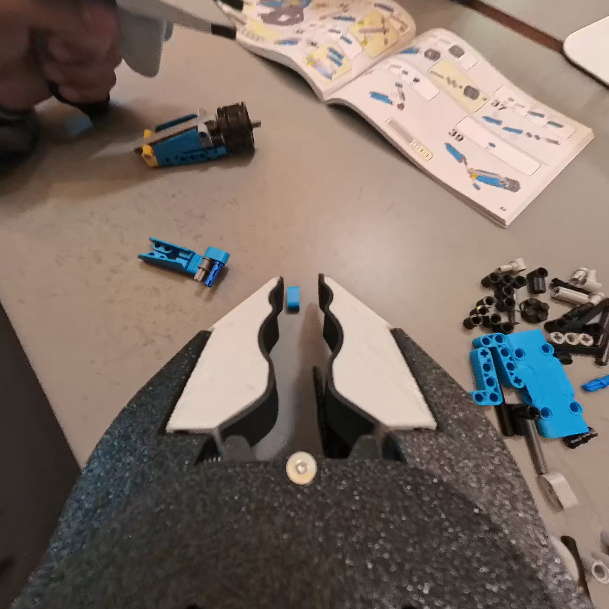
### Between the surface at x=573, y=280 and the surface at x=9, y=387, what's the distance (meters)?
Just about 0.351 m.

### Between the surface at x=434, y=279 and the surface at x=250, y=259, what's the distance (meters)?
Just about 0.127 m.

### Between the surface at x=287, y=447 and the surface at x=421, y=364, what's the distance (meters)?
Just about 0.099 m.

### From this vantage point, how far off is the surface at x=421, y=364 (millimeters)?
Looks like 80 mm.

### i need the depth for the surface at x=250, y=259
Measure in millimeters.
Maybe 182 mm.

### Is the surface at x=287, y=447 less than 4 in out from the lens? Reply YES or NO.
NO

